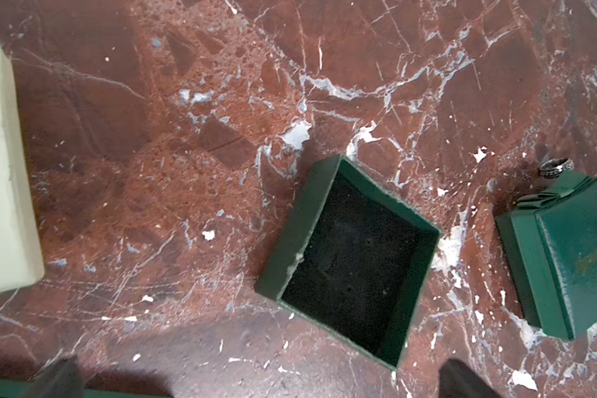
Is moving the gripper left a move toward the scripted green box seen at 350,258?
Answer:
No.
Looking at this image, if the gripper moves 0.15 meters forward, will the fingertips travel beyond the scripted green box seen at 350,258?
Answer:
Yes.
